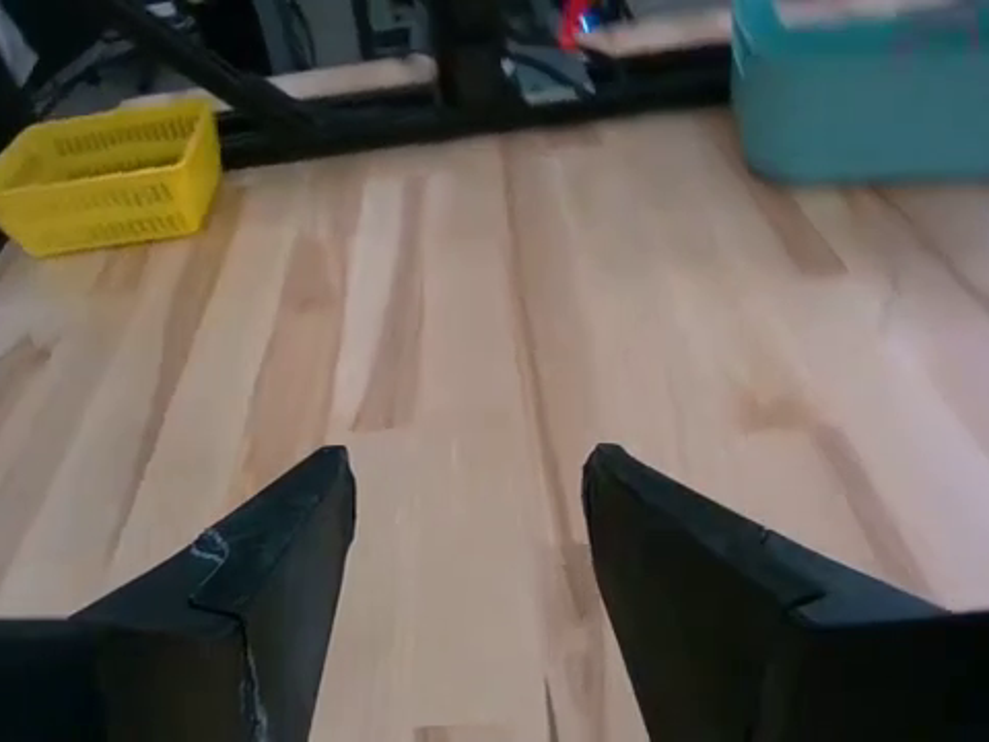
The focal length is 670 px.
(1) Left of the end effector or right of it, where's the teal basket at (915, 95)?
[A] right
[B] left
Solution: [A] right
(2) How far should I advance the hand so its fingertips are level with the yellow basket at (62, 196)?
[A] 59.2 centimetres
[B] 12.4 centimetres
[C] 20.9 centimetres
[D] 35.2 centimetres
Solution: [D] 35.2 centimetres
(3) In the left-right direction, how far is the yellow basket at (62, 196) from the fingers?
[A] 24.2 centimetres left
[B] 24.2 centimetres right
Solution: [A] 24.2 centimetres left
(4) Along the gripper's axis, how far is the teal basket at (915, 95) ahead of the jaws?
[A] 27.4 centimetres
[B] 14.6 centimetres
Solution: [A] 27.4 centimetres
